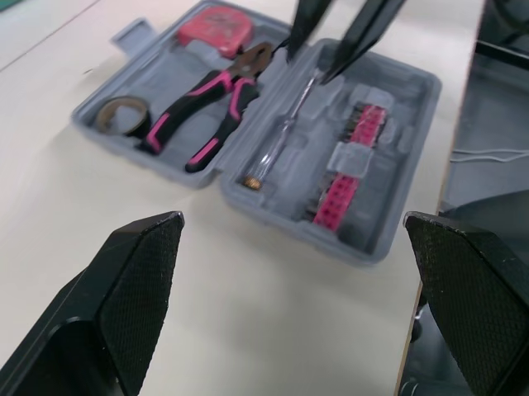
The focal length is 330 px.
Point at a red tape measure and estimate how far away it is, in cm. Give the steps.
Pixel: (216, 20)
Opposite edges: (188, 20), (250, 39)
Size in the image = √((250 − 188)² + (39 − 20)²) = 65 px
Actual size ≈ 6.2 cm
Depth = focal length × actual size ÷ size in the image = 330 × 6.2 ÷ 65 = 31.5 cm
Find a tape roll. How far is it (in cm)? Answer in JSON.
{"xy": [118, 114], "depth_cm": 25.8}
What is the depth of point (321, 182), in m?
0.236
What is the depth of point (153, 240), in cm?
7.7
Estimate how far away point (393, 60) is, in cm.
30.0
